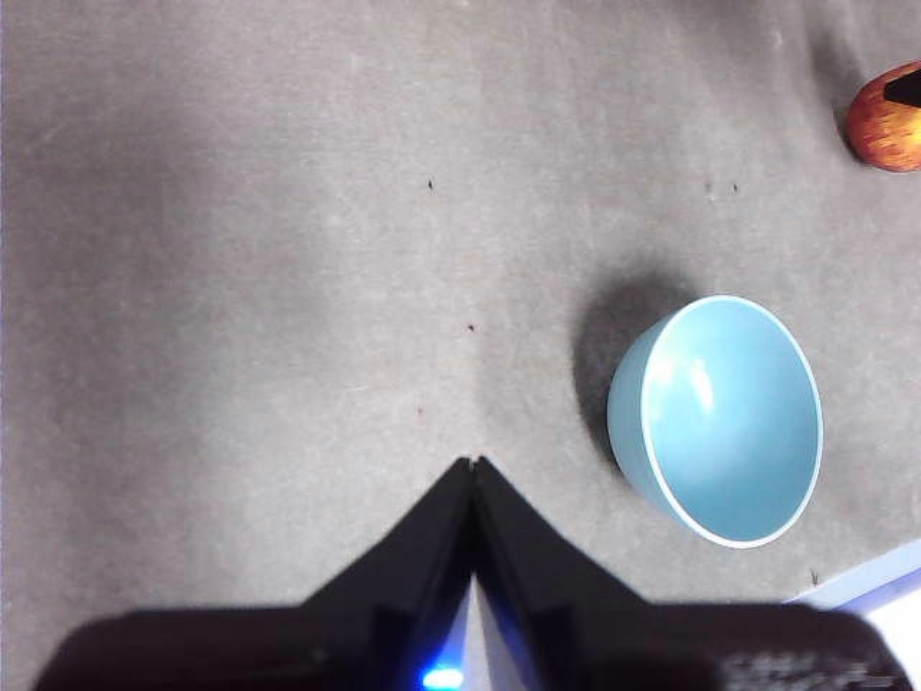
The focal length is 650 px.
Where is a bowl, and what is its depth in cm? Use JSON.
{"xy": [718, 418], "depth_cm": 37.7}
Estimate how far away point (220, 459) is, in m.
0.263
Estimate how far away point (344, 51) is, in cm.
31.4
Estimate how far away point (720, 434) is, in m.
0.373
